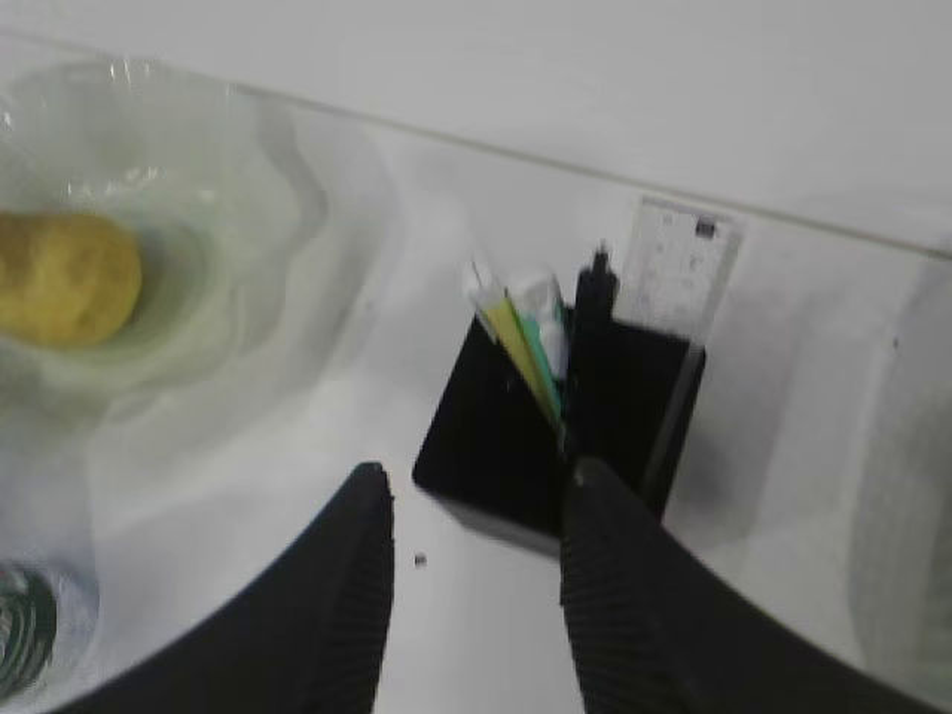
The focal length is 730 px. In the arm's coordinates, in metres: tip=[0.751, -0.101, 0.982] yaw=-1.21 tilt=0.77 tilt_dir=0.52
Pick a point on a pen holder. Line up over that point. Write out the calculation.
Pen holder: at (494, 460)
Going straight down, the gripper lands at: (518, 523)
Gap right in the image: about -0.007 m
Gap up in the image: about 0.020 m
Image right, in the arm's axes = (cos(yaw), sin(yaw)) = (cos(-1.21), sin(-1.21)) = (0.353, -0.936)
Image up, in the arm's axes = (-sin(yaw), cos(yaw)) = (0.936, 0.353)
Move = gap right * image right + gap up * image up = -0.007 * (0.353, -0.936) + 0.020 * (0.936, 0.353) = (0.016, 0.014) m
Target = tip + move = (0.751, -0.101) + (0.016, 0.014) = (0.767, -0.087) m
Length of the move = sqrt(0.016^2 + 0.014^2) = 0.021 m
Lined up already (within 0.02 m)? 0.021 >= 0.02, so no
